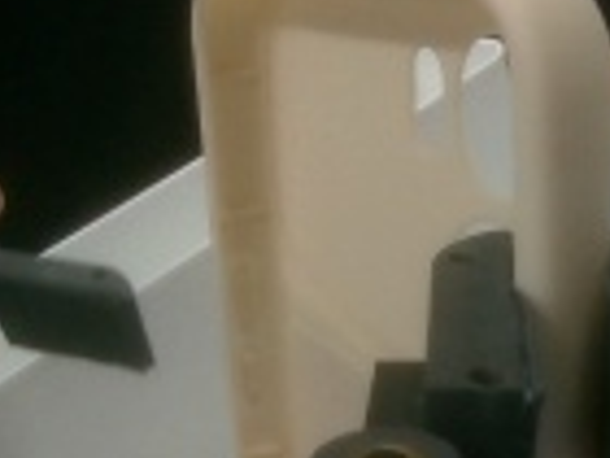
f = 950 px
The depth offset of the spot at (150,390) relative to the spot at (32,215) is -25 inches.
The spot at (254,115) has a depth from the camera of 7 inches.
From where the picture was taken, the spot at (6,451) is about 14 inches away.
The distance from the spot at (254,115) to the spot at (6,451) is 9 inches.
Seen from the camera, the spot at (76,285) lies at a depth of 9 inches.
